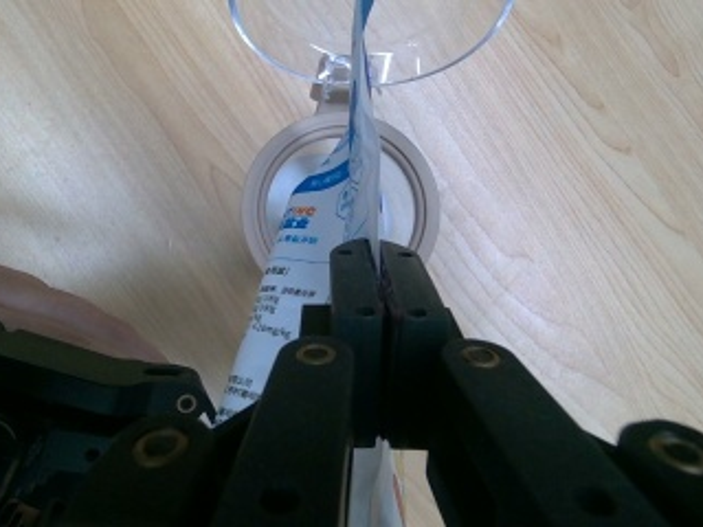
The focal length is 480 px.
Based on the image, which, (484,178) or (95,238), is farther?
(484,178)

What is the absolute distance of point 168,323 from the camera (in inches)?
10.41

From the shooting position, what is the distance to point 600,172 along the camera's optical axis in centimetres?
30.6

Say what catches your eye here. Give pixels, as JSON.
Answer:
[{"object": "glass", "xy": [383, 45]}]

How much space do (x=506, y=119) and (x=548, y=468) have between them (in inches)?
10.89

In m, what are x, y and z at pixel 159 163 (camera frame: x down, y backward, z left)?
(-0.056, -0.264, 0.109)

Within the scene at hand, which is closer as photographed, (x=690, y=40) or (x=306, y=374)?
(x=306, y=374)

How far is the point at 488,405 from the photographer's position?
65 mm

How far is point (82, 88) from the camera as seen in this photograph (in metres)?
0.257

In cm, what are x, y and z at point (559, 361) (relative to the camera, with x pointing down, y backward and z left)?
(6.1, -30.2, -12.9)

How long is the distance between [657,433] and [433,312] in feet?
0.116

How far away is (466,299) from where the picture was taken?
292 mm

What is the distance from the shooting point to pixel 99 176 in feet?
0.849

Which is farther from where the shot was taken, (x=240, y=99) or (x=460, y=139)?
(x=460, y=139)

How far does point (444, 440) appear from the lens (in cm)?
7.6

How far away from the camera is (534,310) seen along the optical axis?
0.299m

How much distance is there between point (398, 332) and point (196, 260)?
8.20 inches

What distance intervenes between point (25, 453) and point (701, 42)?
0.413m
